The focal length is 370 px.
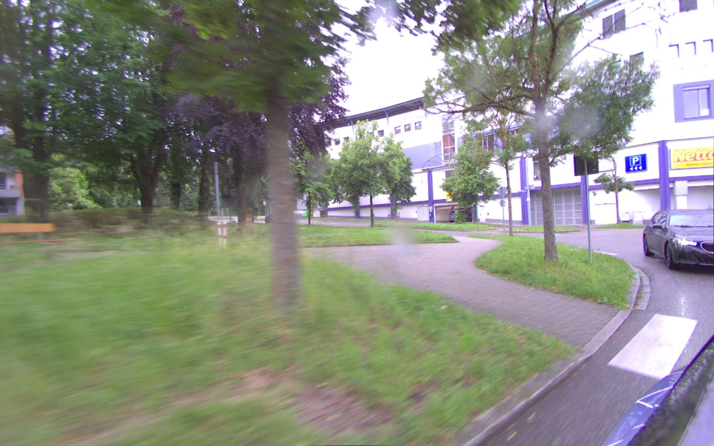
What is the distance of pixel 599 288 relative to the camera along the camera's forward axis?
696 cm

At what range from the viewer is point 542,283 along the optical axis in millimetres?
7748

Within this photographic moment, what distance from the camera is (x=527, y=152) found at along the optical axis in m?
9.95

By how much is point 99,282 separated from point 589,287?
7.97 metres

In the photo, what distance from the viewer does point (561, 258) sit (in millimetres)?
9127

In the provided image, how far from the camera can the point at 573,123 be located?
8575 millimetres

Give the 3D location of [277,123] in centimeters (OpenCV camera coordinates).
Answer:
(-81, -99, 398)

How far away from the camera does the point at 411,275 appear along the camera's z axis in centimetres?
820

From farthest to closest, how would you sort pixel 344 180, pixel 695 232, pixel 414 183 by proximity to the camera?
pixel 414 183, pixel 344 180, pixel 695 232

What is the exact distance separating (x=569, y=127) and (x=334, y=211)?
60.0 meters

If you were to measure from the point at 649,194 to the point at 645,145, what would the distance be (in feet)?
15.5

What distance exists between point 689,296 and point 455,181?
40407mm

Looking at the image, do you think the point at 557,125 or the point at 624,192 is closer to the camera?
the point at 557,125

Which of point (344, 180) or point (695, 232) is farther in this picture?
point (344, 180)

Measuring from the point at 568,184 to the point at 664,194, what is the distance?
1015cm

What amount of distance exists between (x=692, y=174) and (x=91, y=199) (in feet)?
215

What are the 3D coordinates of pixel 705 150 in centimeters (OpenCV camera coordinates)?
(3255, -606, 3402)

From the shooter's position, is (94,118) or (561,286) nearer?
(561,286)

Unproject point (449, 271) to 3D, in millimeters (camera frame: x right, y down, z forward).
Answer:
(2345, 1222, 8887)

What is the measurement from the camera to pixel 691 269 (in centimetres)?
934

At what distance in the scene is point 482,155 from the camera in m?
20.4

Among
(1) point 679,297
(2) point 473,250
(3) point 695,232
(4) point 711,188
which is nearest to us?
(1) point 679,297

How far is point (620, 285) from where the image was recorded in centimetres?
718
